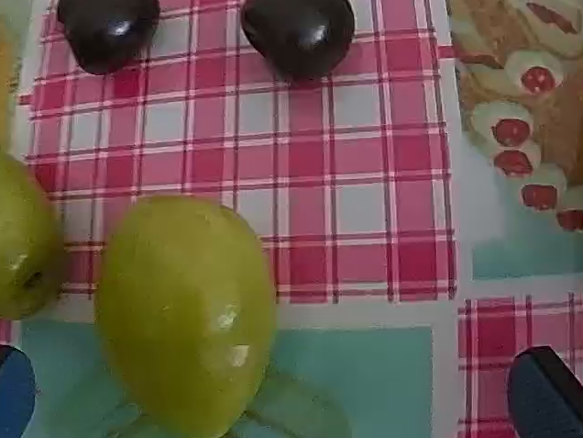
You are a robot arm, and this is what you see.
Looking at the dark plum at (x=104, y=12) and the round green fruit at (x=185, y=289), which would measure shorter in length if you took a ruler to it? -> dark plum
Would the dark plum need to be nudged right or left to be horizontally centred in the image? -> right
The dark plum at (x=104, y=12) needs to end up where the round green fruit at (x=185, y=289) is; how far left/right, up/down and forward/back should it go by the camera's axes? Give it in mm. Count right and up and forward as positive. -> [27, -65, -34]
